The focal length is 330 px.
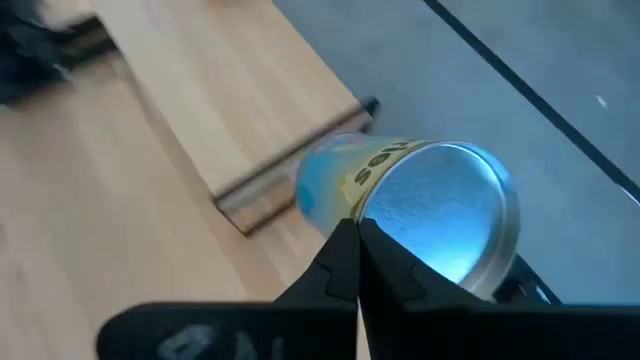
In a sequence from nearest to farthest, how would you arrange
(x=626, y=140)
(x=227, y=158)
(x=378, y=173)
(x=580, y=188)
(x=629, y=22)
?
(x=378, y=173) → (x=227, y=158) → (x=580, y=188) → (x=626, y=140) → (x=629, y=22)

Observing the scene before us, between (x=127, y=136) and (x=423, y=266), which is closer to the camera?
(x=423, y=266)

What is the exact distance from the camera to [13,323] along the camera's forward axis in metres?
0.413

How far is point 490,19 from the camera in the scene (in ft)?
5.886

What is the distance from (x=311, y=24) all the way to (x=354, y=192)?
1.789 meters

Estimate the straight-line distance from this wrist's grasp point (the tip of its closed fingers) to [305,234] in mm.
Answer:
370

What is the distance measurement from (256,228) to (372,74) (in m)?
1.335

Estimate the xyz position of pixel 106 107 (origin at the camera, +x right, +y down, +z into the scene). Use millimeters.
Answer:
(-352, -116, 523)

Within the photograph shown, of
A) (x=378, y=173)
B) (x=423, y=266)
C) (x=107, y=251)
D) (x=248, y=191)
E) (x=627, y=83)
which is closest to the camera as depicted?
(x=423, y=266)

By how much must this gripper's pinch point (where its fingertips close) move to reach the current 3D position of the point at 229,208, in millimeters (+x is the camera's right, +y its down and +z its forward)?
(-100, 12, 209)

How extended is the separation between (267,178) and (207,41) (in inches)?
8.13

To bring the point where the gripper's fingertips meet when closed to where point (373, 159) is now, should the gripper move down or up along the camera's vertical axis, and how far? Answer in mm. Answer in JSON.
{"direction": "up", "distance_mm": 25}

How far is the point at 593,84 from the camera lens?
5.551 feet

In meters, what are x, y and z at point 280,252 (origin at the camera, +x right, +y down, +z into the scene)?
(-0.057, 0.107, 0.462)

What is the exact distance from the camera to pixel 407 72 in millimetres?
1629

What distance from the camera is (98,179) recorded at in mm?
482

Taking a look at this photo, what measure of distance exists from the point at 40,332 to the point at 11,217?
0.171m

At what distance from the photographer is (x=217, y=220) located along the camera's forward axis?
0.472 metres

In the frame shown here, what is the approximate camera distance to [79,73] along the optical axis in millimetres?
541

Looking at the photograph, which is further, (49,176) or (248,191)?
(49,176)

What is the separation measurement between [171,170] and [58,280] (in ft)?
0.680

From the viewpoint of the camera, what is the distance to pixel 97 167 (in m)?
0.489

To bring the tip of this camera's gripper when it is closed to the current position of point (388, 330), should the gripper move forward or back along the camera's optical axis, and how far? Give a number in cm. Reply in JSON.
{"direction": "back", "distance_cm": 4.4}

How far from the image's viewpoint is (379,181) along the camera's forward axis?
0.339 ft

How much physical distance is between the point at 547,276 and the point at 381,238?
5.289 ft

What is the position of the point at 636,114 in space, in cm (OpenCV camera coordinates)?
(163.8, -32.7, 164.6)

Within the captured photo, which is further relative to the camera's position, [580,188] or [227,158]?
[580,188]
